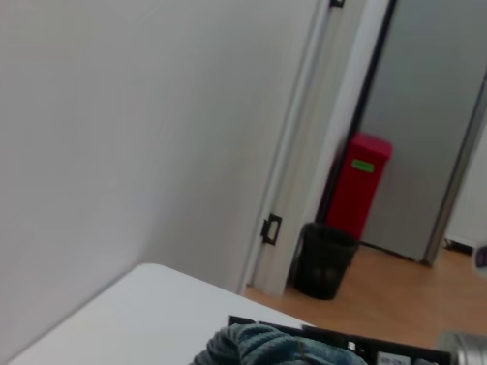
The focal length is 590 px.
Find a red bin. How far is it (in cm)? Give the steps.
Position in the image: (369, 152)
Opposite edges: (339, 178), (374, 191)
Apparent size = √((374 − 339)² + (191 − 178)²) = 37 px
Real size ≈ 18.1 cm
Depth = focal length × real size / apparent size = 590 × 18.1 / 37 = 288.6 cm
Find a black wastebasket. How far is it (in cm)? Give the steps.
Position in the image: (327, 249)
Opposite edges: (310, 296), (333, 228)
Apparent size = √((333 − 310)² + (296 − 228)²) = 72 px
Real size ≈ 30.9 cm
Depth = focal length × real size / apparent size = 590 × 30.9 / 72 = 253.2 cm
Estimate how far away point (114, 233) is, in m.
0.668
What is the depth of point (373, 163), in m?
2.928
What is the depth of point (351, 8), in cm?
209.0
